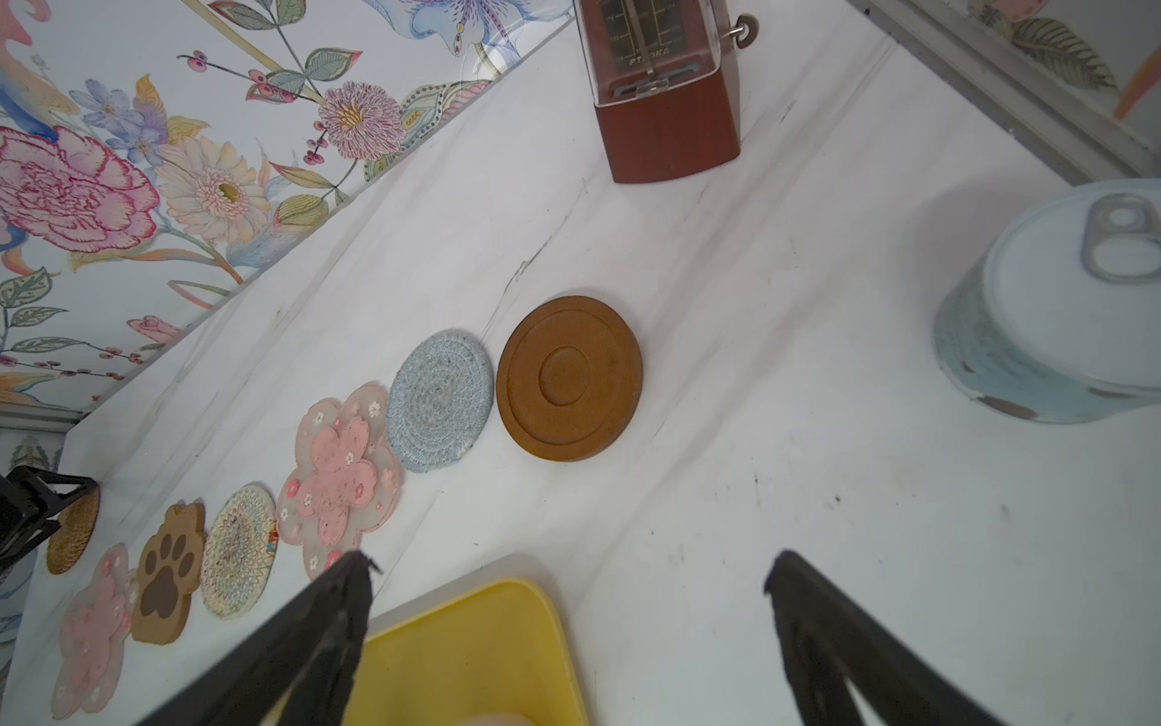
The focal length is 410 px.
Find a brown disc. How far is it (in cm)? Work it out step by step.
Location: (570, 361)
Endpoints: (532, 453), (606, 305)
Size in the image = sqrt((606 - 532)**2 + (453 - 305)**2) = 165 px
Real size ~ 10.7 cm
Depth = focal length * real size / size in the image = 410 * 10.7 / 165 = 26.6 cm
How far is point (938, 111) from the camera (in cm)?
23.6
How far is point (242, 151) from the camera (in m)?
0.45
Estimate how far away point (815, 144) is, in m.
0.26
